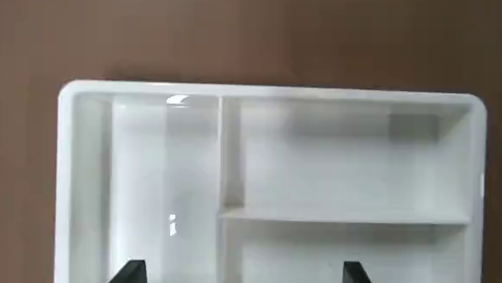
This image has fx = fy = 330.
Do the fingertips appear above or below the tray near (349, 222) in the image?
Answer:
Below.
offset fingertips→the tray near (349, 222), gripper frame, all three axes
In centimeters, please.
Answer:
Right by 6.1 centimeters, up by 0.3 centimeters, forward by 5.6 centimeters.
